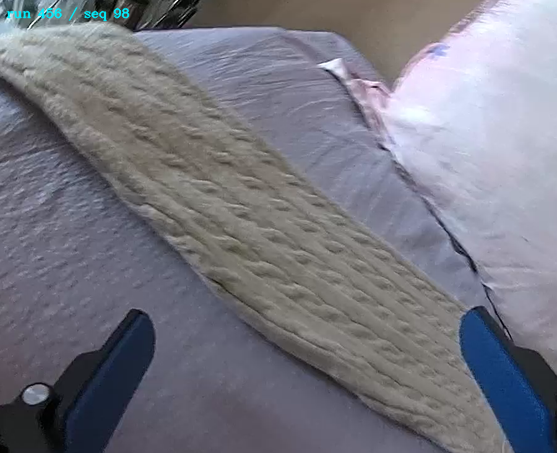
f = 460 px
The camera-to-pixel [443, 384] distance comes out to 25.2 cm.
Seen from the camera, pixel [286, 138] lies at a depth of 29.4 cm.
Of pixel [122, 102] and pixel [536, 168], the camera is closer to pixel [122, 102].
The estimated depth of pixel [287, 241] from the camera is 23.0 cm.
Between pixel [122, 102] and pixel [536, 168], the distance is 33.0 cm.
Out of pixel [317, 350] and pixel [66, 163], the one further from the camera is pixel [317, 350].
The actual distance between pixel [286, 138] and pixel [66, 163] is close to 16.7 cm.
